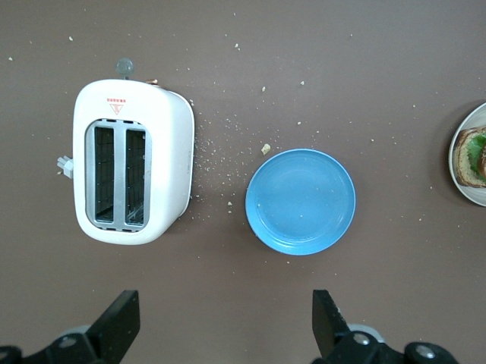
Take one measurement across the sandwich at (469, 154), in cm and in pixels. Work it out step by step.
Actual size ≈ 10.0 cm
Edge pixels: (469, 129), (469, 186)
Apparent size = 186 - 129 = 57 px
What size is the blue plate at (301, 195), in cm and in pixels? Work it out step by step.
Actual size ≈ 19.8 cm
Edge pixels: (245, 202), (355, 202)
Apparent size = 355 - 245 = 110 px
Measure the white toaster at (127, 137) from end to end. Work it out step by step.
Actual size ≈ 21.7 cm
Edge pixels: (118, 244), (132, 80)
Apparent size = sqrt((132 - 118)^2 + (244 - 80)^2) = 165 px
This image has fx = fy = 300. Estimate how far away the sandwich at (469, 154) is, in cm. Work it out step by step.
Distance from the camera = focal length * actual size / apparent size = 300 * 10.0 / 57 = 52.6 cm
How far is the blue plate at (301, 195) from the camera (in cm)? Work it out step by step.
Distance from the camera = focal length * actual size / apparent size = 300 * 19.8 / 110 = 54.0 cm
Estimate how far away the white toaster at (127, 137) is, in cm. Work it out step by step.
Distance from the camera = focal length * actual size / apparent size = 300 * 21.7 / 165 = 39.5 cm
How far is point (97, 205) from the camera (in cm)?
40.6
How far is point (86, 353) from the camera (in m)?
0.097
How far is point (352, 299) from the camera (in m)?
0.591
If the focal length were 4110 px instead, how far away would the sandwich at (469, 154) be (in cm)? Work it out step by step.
Distance from the camera = focal length * actual size / apparent size = 4110 * 10.0 / 57 = 721.1 cm
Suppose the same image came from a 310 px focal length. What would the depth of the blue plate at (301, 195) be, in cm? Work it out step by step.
Distance from the camera = focal length * actual size / apparent size = 310 * 19.8 / 110 = 55.8 cm
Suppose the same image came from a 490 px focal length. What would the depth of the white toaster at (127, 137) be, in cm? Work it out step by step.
Distance from the camera = focal length * actual size / apparent size = 490 * 21.7 / 165 = 64.4 cm
